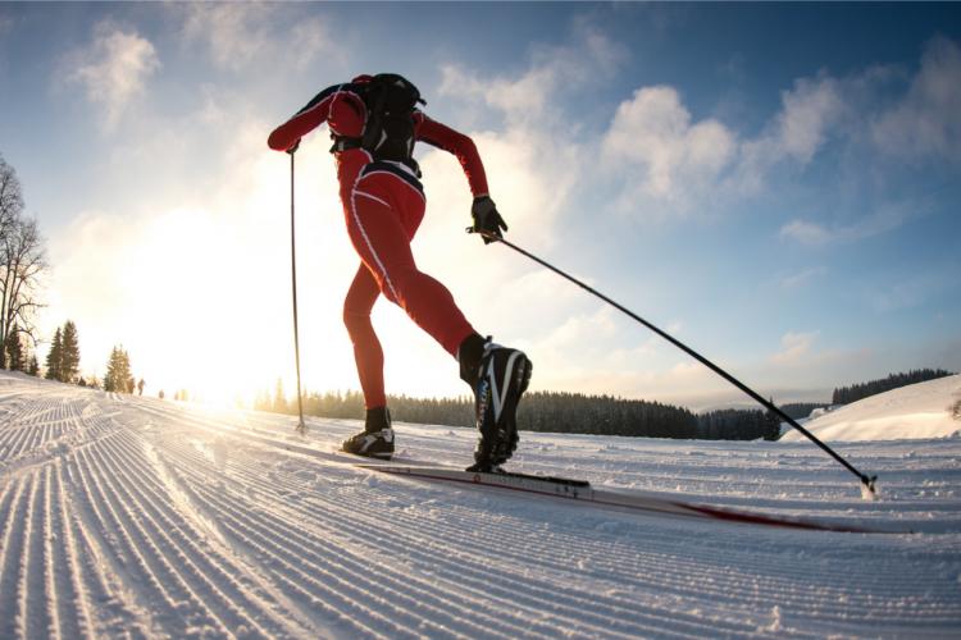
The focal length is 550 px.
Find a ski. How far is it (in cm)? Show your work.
Pixel: (610, 498)
Edge pixels: (364, 467), (879, 533)
Apparent size = √((879 − 364)² + (533 − 467)²) = 519 px
True size ≈ 126.7 cm
Depth = focal length × true size / apparent size = 550 × 126.7 / 519 = 134.3 cm
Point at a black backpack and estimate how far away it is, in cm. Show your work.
Pixel: (390, 117)
Edge pixels: (390, 73), (390, 159)
Apparent size = 159 − 73 = 86 px
True size ≈ 32.3 cm
Depth = focal length × true size / apparent size = 550 × 32.3 / 86 = 206.6 cm
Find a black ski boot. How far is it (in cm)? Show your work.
Pixel: (497, 403)
Edge pixels: (490, 471), (505, 347)
Apparent size = √((505 − 490)² + (471 − 347)²) = 125 px
True size ≈ 33.1 cm
Depth = focal length × true size / apparent size = 550 × 33.1 / 125 = 145.6 cm
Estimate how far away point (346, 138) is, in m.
2.128
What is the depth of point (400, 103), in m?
2.090
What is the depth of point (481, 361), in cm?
145.9
